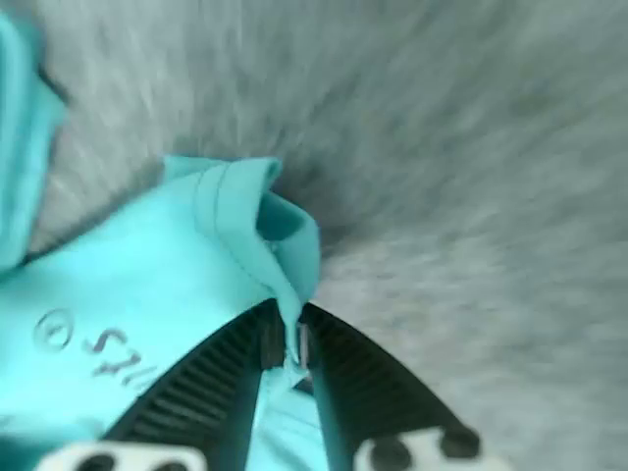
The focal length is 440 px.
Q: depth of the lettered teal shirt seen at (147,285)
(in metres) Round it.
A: Roughly 0.14 metres.
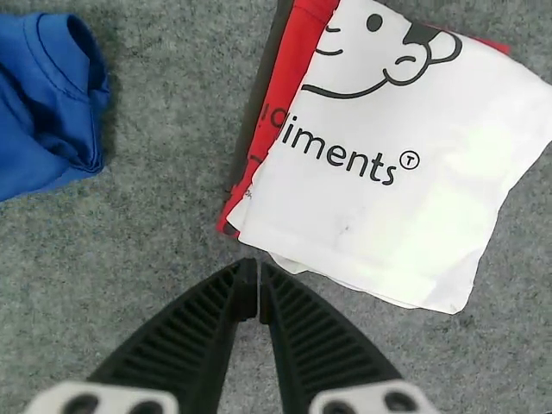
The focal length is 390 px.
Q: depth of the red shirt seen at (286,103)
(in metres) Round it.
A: Roughly 0.25 metres.
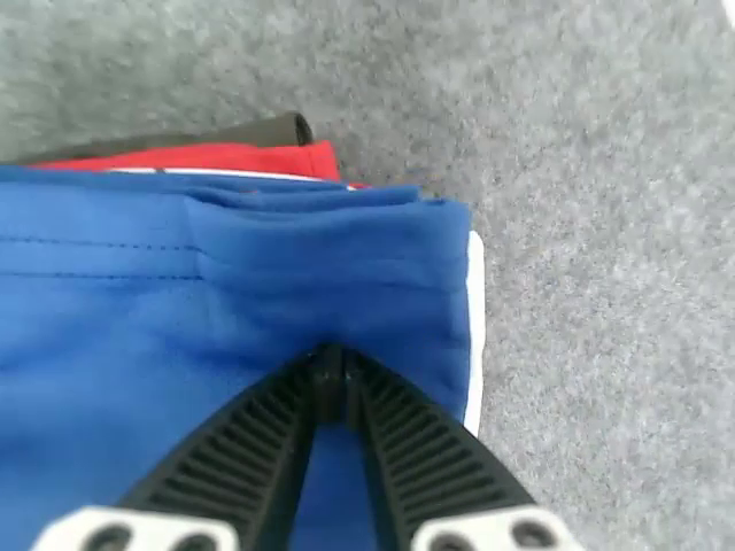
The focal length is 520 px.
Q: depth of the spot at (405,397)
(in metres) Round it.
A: Roughly 0.11 metres.
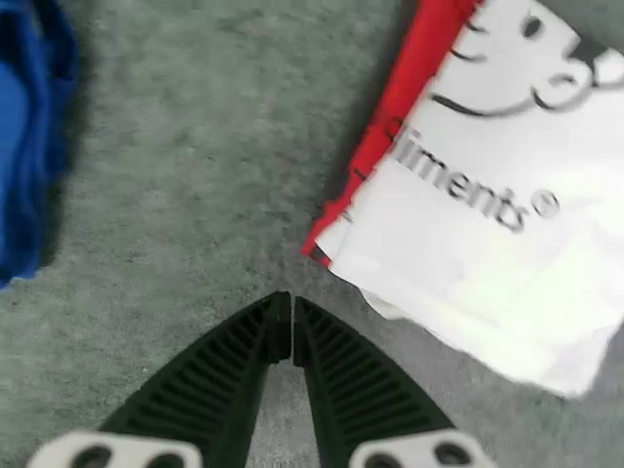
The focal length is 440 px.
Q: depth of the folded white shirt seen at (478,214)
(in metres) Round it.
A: Roughly 0.22 metres.
